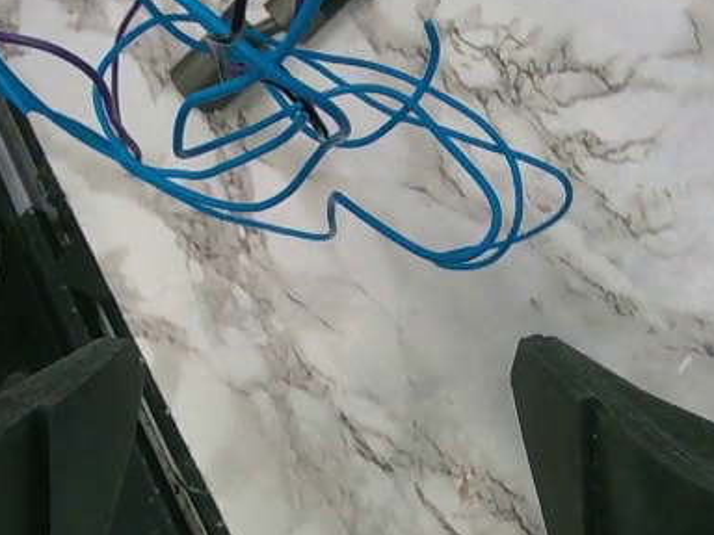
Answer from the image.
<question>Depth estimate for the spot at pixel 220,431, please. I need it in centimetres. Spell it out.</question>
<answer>thirty centimetres</answer>
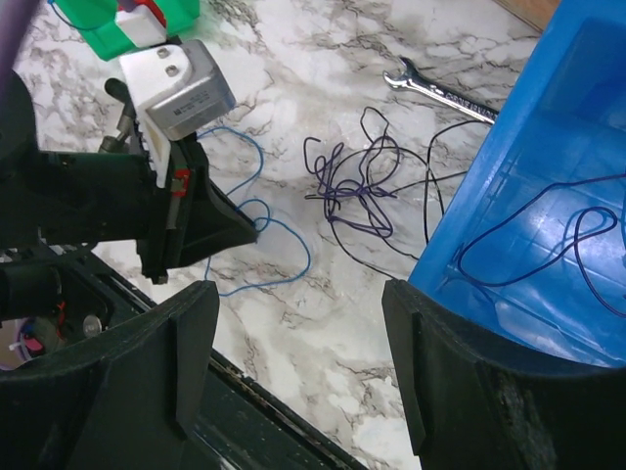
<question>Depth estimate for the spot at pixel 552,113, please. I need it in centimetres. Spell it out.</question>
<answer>twenty-five centimetres</answer>
